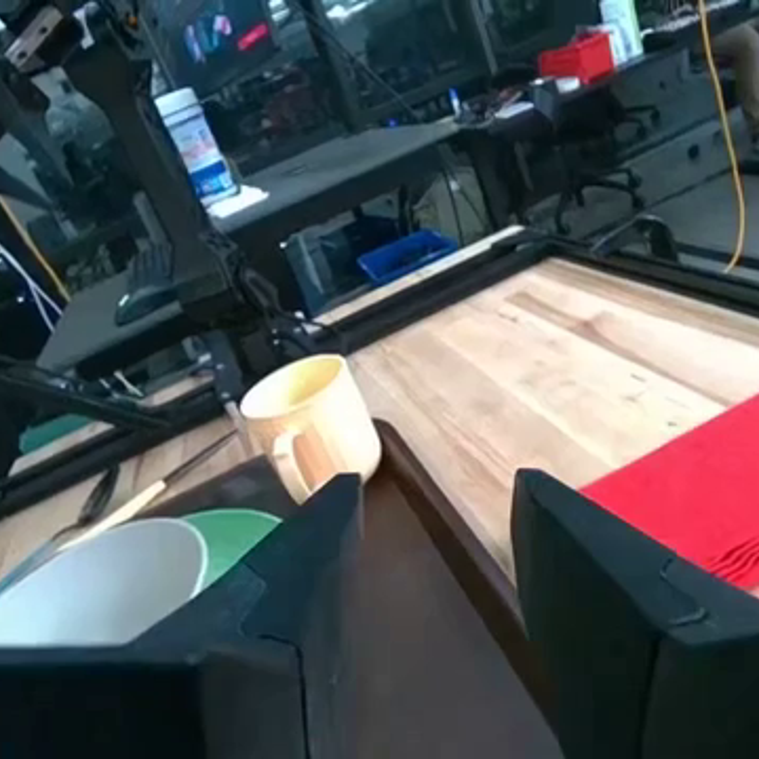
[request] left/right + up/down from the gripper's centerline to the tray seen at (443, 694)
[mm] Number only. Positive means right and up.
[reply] (26, -205)
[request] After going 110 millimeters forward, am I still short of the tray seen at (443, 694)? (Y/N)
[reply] Y
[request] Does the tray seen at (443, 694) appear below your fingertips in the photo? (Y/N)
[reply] Y
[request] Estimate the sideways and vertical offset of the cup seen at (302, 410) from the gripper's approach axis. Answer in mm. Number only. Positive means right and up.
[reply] (-58, -130)
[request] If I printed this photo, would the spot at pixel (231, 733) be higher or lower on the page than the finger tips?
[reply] lower
